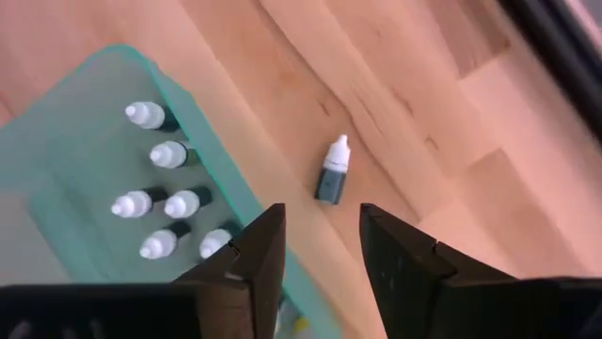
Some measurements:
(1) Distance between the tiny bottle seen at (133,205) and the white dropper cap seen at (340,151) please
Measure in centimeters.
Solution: Roughly 14.2 centimeters.
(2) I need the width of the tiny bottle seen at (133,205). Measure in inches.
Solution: Something like 0.7 inches.
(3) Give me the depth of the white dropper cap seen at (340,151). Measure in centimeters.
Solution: It's roughly 21.0 centimeters from the lens.
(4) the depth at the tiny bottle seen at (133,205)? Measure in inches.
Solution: Depth: 7.8 inches.
